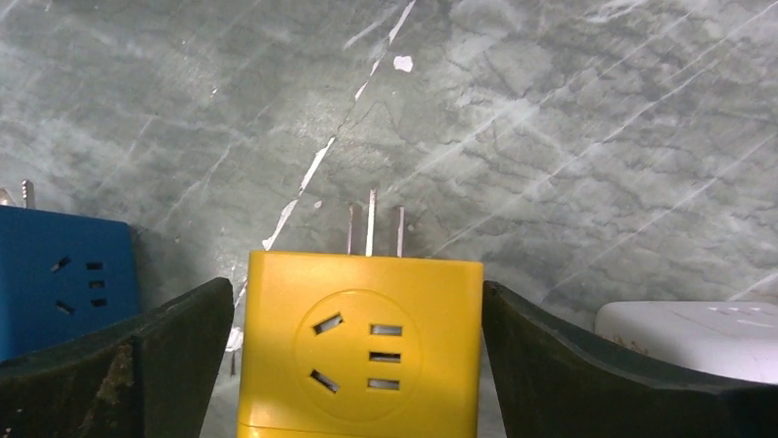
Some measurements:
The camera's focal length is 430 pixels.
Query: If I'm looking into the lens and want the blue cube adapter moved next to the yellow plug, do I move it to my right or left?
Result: Left.
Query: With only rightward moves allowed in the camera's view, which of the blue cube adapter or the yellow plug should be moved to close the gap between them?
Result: The blue cube adapter.
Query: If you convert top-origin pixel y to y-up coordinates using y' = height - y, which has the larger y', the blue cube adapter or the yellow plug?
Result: The blue cube adapter.
